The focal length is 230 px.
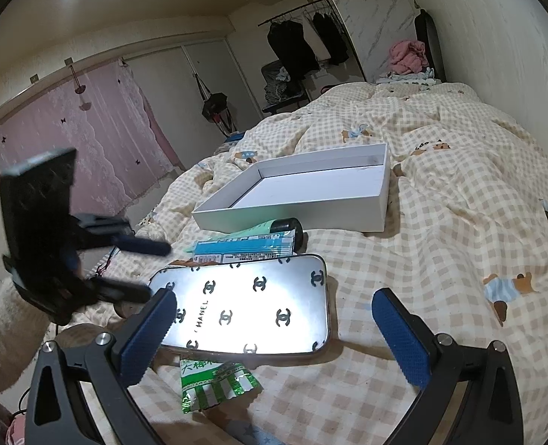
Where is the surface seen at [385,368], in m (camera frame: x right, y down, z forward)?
(0.060, 0.078, 0.094)

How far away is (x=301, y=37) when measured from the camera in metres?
1.78

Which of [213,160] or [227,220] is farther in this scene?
[213,160]

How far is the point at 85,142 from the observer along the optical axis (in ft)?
3.73

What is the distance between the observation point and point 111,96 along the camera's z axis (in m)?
1.25

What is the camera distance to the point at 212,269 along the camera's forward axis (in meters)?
0.17

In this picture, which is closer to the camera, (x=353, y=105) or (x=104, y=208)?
(x=353, y=105)

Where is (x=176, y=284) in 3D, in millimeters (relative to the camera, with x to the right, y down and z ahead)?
(-81, 51, 173)

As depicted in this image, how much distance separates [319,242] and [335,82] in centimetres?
275.6

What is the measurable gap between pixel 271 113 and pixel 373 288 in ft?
8.63

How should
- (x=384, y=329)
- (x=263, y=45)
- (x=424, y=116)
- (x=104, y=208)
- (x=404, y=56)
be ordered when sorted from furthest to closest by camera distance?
(x=263, y=45)
(x=104, y=208)
(x=404, y=56)
(x=424, y=116)
(x=384, y=329)

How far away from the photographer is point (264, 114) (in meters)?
2.85

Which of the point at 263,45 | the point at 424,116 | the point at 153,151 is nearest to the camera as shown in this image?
the point at 424,116

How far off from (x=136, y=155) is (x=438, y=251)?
1888mm

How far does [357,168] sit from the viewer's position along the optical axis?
1.178 ft

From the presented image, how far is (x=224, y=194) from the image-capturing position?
392 millimetres

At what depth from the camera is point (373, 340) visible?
105mm

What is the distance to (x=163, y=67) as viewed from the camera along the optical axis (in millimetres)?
1635

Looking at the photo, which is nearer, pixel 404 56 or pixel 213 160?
pixel 213 160

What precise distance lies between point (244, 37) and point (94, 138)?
2.19 metres

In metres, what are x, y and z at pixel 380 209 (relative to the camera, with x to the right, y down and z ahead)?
(0.096, -0.012, 0.193)

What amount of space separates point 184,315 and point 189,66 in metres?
2.57

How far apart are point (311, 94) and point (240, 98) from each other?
88.9cm
